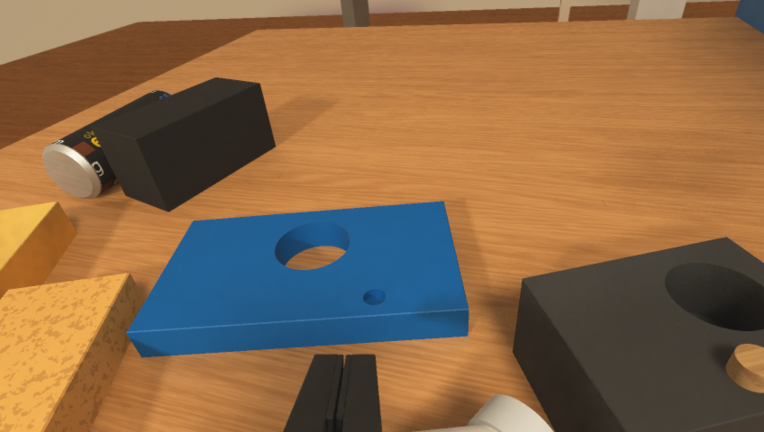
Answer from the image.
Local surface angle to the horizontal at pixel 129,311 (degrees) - 90 degrees
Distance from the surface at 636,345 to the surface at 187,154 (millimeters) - 332 mm
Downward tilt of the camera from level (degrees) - 35 degrees
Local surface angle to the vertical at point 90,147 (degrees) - 45 degrees
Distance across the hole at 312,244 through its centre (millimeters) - 46 mm
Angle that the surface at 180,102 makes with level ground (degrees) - 0 degrees
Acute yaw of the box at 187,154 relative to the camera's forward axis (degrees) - 35 degrees
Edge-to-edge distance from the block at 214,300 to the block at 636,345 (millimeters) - 23 mm
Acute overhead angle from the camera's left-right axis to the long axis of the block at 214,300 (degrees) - 1 degree
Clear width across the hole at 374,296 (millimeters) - 12 mm
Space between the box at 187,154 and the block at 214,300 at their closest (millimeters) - 61 mm
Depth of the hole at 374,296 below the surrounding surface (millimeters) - 5 mm
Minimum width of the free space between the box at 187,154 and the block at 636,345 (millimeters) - 282 mm
